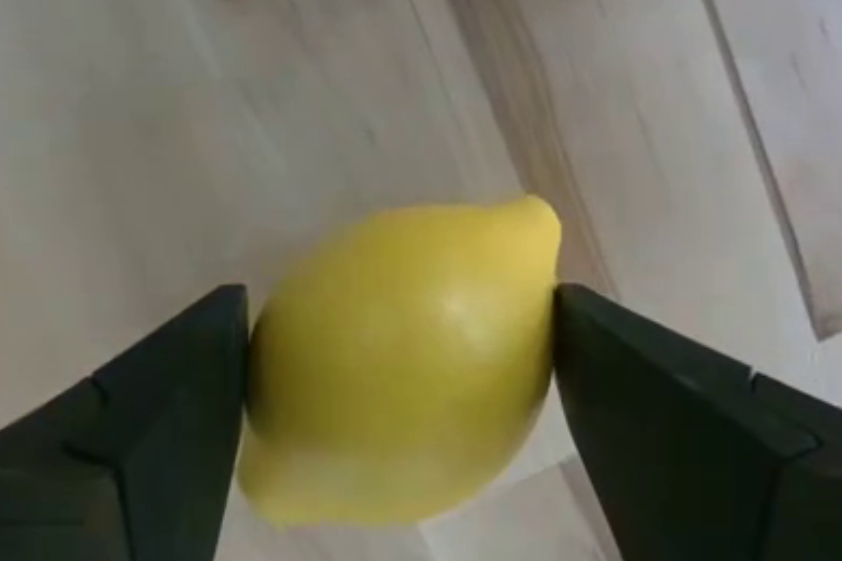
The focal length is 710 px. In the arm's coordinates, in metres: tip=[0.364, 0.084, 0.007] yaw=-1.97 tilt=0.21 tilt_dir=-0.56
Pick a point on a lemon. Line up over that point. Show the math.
Lemon: at (400, 359)
Going straight down, the gripper lands at: (420, 316)
Error right in the image ~ -0.004 m
Error up in the image ~ -0.001 m
Image right, in the arm's axes = (cos(yaw), sin(yaw)) = (cos(-1.97), sin(-1.97)) = (-0.389, -0.921)
Image up, in the arm's axes = (-sin(yaw), cos(yaw)) = (0.921, -0.389)
Move = error right * image right + error up * image up = -0.004 * (-0.389, -0.921) + (-0.001) * (0.921, -0.389) = (0.001, 0.004) m
Goal = tip + move = (0.364, 0.084) + (0.001, 0.004) = (0.365, 0.088) m
Distance to move = sqrt(0.001**2 + 0.004**2) = 0.004 m
Lined up before the move (within 0.02 m)? 0.004 < 0.02, so yes
